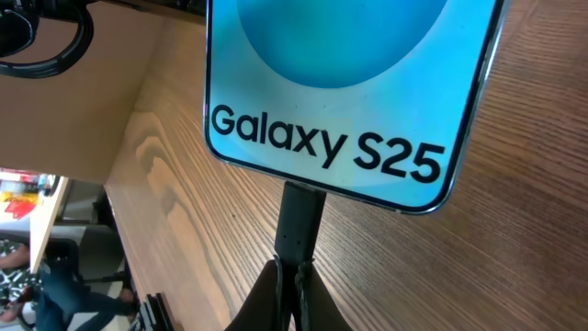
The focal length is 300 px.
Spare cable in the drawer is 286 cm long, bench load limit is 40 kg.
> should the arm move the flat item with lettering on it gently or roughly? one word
gently
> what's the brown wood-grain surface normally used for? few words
supporting things placed on it
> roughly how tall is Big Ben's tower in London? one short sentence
It's about 96 metres tall.
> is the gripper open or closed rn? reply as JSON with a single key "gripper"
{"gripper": "closed"}
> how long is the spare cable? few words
286 cm
> whats closer to the camera the spot located at <300, 221> or the spot at pixel <77, 240>
spot located at <300, 221>
